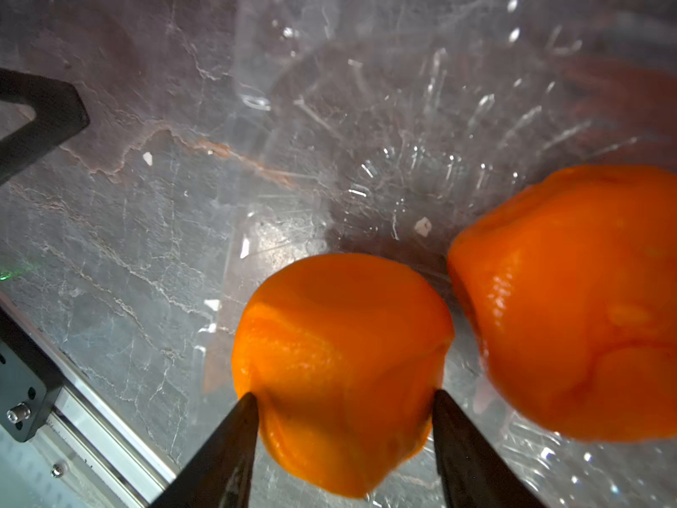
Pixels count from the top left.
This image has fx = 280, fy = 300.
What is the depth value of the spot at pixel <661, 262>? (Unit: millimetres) 64
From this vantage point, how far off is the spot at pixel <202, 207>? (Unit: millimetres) 151
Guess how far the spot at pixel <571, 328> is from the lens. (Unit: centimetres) 7.0
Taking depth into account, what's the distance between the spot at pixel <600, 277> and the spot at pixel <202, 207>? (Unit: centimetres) 16.1
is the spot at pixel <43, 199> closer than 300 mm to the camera Yes
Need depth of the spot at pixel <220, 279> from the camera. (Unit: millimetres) 156
